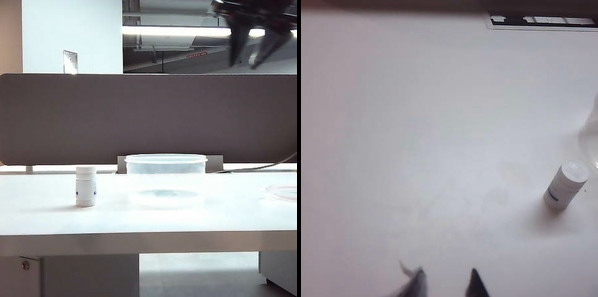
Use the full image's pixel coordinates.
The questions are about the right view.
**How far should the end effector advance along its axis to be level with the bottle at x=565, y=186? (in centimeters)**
Approx. 21.9 cm

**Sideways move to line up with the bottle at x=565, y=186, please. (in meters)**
0.105 m right

